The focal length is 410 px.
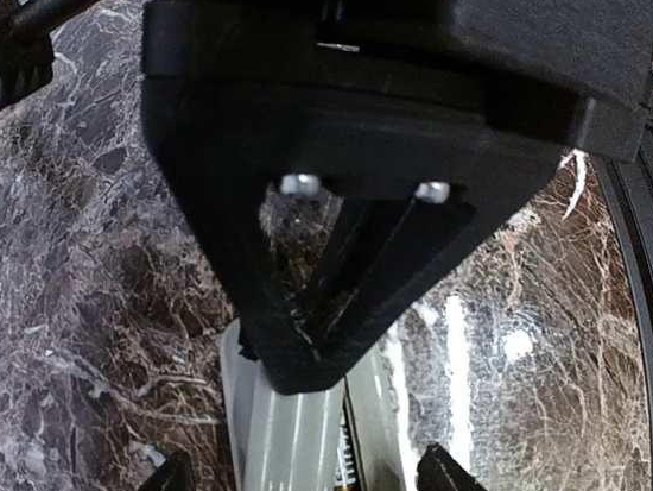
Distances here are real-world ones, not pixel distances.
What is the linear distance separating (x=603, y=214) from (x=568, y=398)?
0.09 metres

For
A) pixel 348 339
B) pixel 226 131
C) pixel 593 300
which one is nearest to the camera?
pixel 226 131

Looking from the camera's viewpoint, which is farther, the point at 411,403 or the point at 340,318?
the point at 411,403

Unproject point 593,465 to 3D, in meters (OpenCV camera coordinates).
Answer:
(0.103, 0.082, 0.117)

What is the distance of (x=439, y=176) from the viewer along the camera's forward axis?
0.197 feet

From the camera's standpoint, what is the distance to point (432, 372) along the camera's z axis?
0.438ft

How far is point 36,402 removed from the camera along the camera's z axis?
0.391 feet

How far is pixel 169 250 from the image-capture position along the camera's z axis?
0.15 meters

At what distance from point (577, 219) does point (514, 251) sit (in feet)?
0.14

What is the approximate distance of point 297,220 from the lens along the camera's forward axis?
0.16 m

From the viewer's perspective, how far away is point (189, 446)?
0.388ft

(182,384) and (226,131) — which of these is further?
(182,384)

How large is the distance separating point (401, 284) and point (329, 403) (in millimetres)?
41

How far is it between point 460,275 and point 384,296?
0.08 m

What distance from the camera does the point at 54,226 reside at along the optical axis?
0.15 metres

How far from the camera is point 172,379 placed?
0.421 feet

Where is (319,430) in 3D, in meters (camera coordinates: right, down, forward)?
(-0.001, 0.047, 0.097)

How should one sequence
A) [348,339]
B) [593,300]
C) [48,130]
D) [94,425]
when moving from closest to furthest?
[348,339] < [94,425] < [593,300] < [48,130]

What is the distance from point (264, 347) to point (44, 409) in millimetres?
104

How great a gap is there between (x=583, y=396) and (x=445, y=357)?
0.06 meters

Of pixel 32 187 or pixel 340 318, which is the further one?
pixel 32 187

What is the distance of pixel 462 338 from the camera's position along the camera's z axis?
13.9cm

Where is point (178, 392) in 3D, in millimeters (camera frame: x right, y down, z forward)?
(-50, 50, 127)
